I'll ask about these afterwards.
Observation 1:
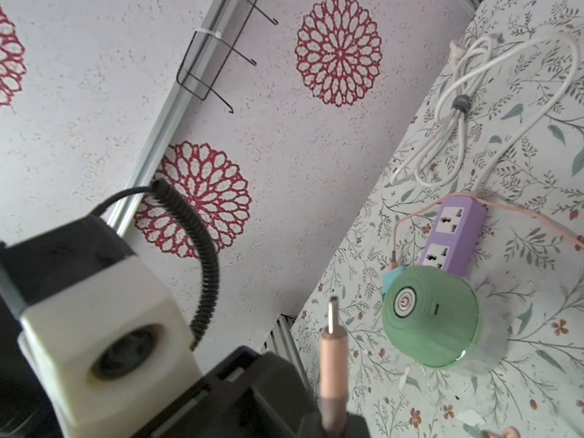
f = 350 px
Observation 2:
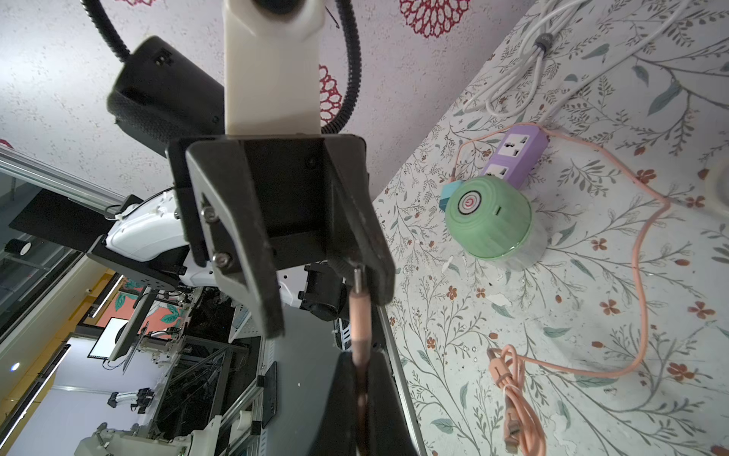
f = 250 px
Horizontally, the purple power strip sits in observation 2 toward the right.
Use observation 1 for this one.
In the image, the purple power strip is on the right.
